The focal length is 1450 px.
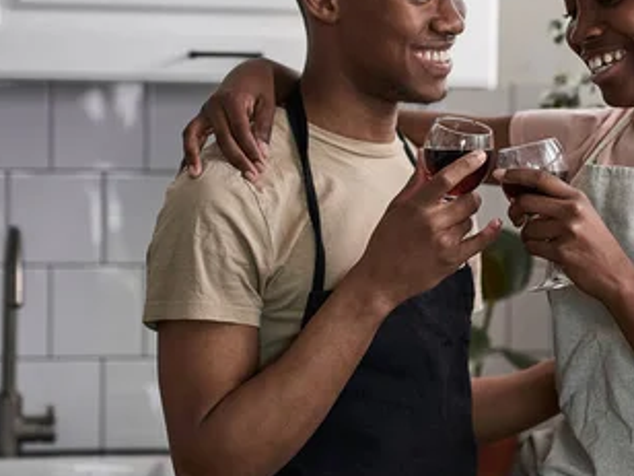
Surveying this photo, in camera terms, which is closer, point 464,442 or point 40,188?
point 464,442

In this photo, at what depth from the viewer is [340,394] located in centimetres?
153

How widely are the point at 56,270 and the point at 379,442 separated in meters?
1.26

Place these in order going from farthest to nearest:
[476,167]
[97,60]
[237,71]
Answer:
1. [97,60]
2. [237,71]
3. [476,167]

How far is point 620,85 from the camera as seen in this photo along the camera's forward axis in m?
1.53

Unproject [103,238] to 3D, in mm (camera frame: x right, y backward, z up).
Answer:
(-388, -2665, 1)

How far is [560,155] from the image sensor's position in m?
1.45

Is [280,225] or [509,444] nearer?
[280,225]

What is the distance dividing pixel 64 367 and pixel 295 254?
1292 mm

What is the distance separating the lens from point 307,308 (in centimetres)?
149

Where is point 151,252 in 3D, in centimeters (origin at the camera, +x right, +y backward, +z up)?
(-17, -148, -1)

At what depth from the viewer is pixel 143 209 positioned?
105 inches

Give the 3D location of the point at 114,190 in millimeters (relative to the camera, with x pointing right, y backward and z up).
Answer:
(-368, -2654, 86)

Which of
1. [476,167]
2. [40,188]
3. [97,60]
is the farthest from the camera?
[40,188]

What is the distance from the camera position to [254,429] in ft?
4.54

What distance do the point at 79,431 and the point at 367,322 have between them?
1.41 m

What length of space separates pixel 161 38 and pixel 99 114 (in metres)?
0.47

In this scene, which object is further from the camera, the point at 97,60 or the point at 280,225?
the point at 97,60

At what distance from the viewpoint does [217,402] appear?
1408 mm

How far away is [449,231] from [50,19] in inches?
40.4

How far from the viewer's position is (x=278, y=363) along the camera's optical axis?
1.41 meters

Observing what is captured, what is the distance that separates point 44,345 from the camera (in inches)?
106

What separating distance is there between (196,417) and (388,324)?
0.26m
